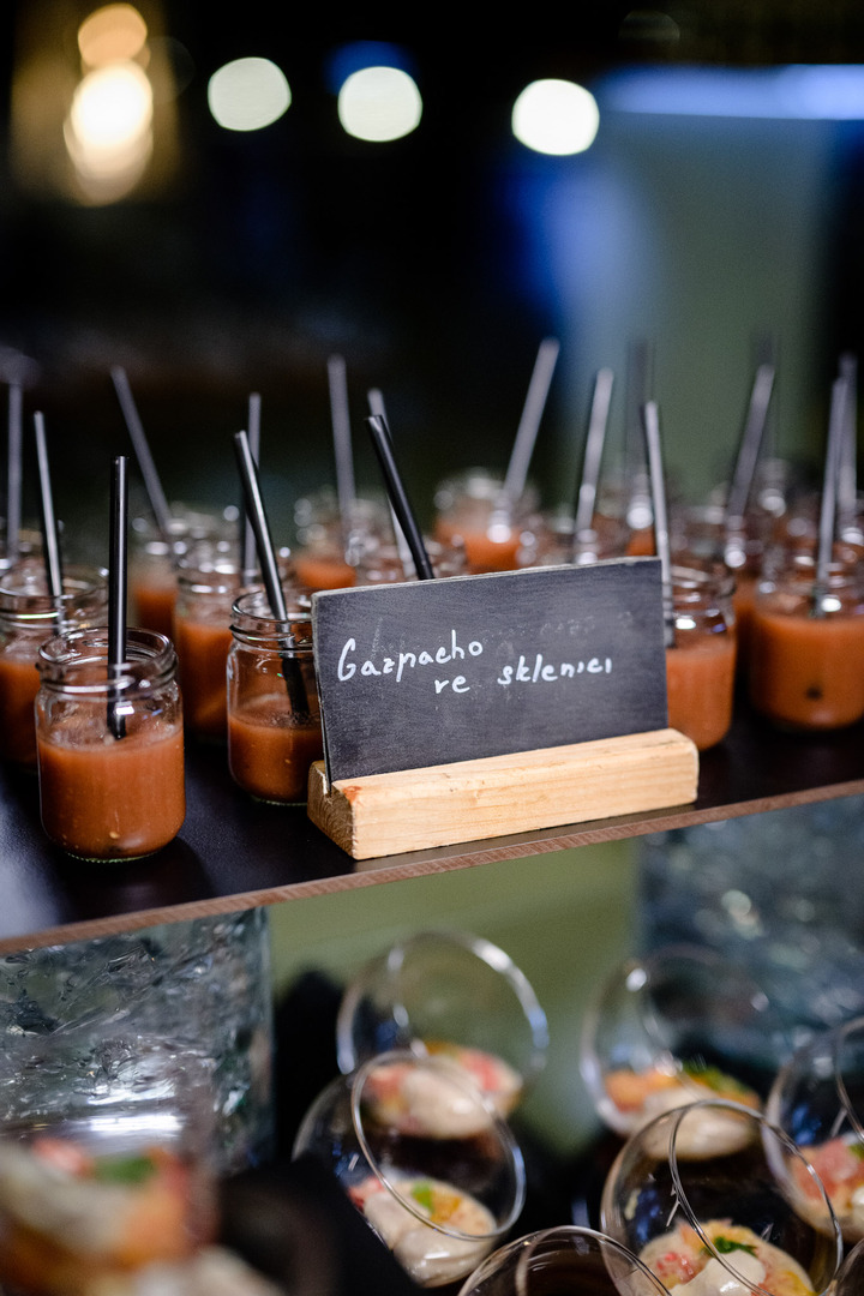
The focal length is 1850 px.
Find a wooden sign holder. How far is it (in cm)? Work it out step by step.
Position in the image: (503, 795)
Opposite edges: (312, 822), (697, 763)
Span in pixels = √((697 - 312)² + (822 - 763)²) = 389 px
True span ≈ 14.7 cm
Distance from the camera = focal length · true span / span in pixels = 1850 · 14.7 / 389 = 69.9 cm
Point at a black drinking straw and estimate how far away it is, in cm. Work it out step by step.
Position in the image: (115, 593)
Opposite edges: (115, 738), (120, 455)
Span in pixels = √((120 - 115)² + (738 - 455)²) = 283 px
True span ≈ 10.2 cm
Distance from the camera = focal length · true span / span in pixels = 1850 · 10.2 / 283 = 66.7 cm
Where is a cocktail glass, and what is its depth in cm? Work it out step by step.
Position in the image: (419, 1162)
Opposite edges: (348, 1075), (491, 1249)
Span in pixels = √((491 - 348)² + (1249 - 1075)²) = 225 px
True span ≈ 9.2 cm
Distance from the camera = focal length · true span / span in pixels = 1850 · 9.2 / 225 = 75.6 cm
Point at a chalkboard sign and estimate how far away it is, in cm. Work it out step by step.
Position in the image: (489, 665)
Opposite edges: (321, 691), (663, 636)
Span in pixels = √((663 - 321)² + (691 - 636)²) = 346 px
True span ≈ 13.2 cm
Distance from the camera = focal length · true span / span in pixels = 1850 · 13.2 / 346 = 70.6 cm
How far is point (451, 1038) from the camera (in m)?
0.87
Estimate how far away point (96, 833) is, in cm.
66.6
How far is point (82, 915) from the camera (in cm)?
63.6
